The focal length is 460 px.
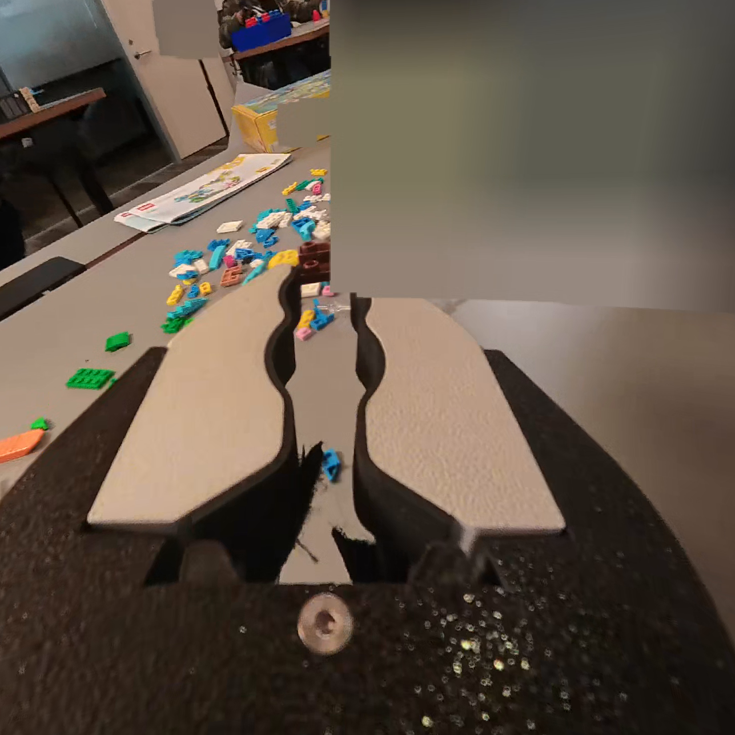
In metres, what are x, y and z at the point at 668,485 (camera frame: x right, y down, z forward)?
(0.102, 0.038, 0.181)

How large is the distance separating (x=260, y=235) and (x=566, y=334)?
28.5 centimetres

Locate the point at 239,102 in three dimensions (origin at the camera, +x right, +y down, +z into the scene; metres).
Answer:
(-0.779, -1.595, 2.465)

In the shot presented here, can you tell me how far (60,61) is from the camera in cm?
295.0

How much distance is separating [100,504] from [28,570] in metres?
0.011

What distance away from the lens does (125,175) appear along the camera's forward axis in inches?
142.76

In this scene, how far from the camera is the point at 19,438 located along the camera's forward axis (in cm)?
26.9

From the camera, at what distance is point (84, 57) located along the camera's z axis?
3.055 meters

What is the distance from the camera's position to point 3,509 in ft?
0.206

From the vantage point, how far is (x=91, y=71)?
3125mm

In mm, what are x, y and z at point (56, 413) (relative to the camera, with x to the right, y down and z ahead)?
(-208, 28, 289)

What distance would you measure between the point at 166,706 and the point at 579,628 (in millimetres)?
45

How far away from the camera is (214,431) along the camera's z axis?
0.250ft

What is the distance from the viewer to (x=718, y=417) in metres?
0.195

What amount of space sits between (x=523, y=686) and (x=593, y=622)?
0.57 inches

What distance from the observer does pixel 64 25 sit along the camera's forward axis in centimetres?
287.9
